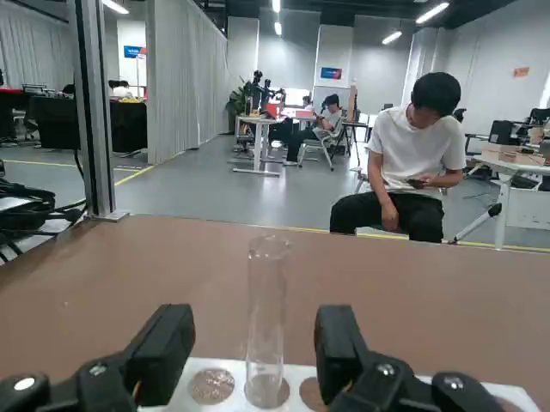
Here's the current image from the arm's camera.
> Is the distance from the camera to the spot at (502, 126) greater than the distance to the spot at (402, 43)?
Nope
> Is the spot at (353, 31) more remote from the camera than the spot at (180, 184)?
Yep
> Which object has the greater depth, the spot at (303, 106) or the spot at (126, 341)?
The spot at (303, 106)
